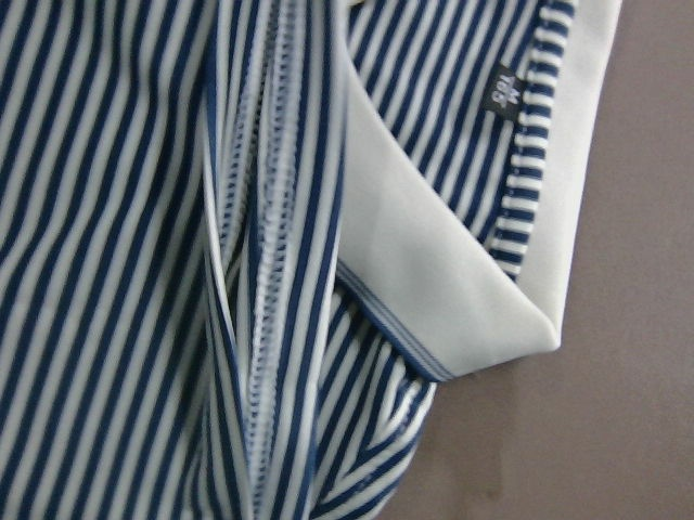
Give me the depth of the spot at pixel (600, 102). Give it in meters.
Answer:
0.187 m
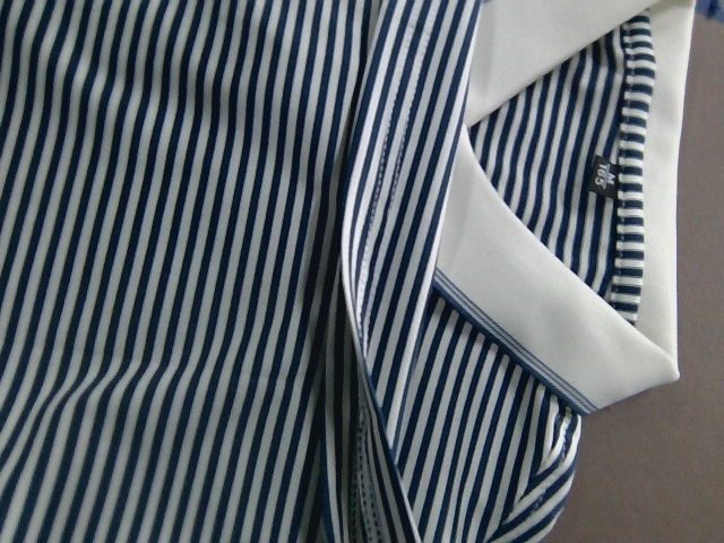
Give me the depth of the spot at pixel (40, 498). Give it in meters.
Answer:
0.162 m
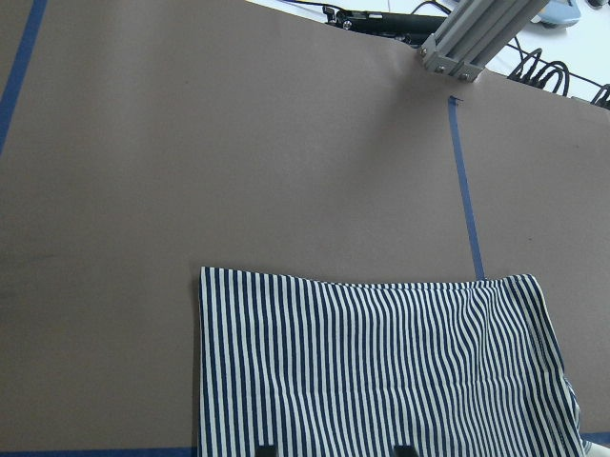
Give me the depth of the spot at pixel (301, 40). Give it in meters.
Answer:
0.445 m
